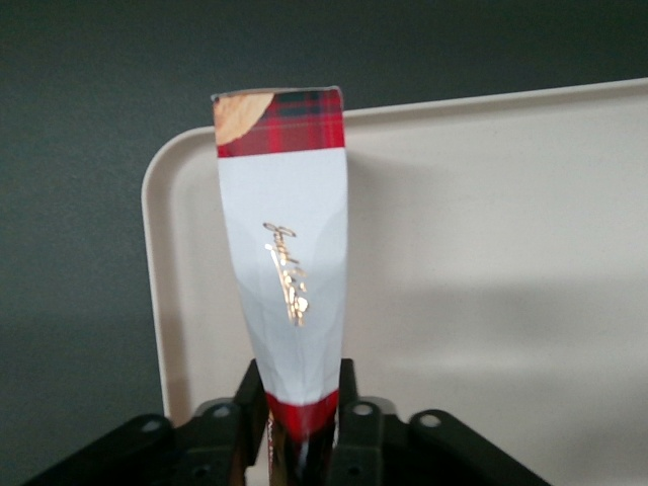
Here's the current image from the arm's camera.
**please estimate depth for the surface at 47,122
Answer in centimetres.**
about 20.6 cm

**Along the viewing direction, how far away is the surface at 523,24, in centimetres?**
about 20.6 cm

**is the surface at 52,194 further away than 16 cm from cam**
yes

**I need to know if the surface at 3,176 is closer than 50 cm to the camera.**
yes

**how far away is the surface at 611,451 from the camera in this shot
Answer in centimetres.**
about 20.1 cm

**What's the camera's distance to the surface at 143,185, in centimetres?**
about 19.2 cm

